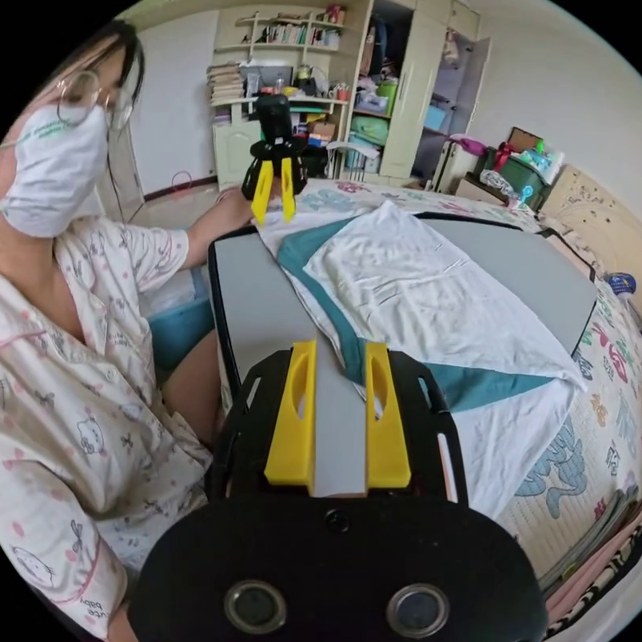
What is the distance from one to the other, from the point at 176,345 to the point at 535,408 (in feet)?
3.517

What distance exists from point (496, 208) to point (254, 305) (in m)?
1.798

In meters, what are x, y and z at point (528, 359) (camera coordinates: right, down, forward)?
(0.331, 0.051, 0.260)

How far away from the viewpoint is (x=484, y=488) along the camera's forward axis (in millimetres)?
157

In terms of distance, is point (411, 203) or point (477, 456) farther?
point (411, 203)

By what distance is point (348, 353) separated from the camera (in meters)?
0.267

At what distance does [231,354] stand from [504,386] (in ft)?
1.192

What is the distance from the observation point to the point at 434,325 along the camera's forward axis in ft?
0.983

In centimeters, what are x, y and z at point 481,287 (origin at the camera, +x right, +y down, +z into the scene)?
(31.1, -7.4, 37.1)

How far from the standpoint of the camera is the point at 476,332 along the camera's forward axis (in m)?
0.294

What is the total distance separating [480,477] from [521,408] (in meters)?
0.125

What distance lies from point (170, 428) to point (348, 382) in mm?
503

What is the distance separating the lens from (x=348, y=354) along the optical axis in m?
0.266

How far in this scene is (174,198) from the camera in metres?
2.487

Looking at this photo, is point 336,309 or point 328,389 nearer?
point 328,389

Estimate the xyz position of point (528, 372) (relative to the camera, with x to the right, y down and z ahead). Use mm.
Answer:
(312, 69, 241)

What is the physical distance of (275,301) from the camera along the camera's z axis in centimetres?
33.0

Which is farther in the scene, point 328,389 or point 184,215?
point 184,215

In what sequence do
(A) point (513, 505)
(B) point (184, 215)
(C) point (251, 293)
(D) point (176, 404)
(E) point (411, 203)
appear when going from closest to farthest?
1. (A) point (513, 505)
2. (C) point (251, 293)
3. (D) point (176, 404)
4. (E) point (411, 203)
5. (B) point (184, 215)

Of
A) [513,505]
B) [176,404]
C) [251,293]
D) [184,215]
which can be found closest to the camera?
[513,505]

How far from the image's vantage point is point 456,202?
100.4 centimetres

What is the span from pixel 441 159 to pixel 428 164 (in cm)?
72.3

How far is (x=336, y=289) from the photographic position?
343 mm
